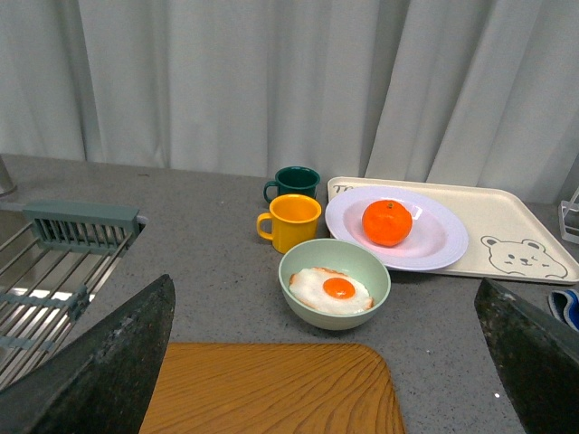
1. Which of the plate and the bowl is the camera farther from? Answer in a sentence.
That would be the plate.
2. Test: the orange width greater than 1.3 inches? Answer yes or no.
yes
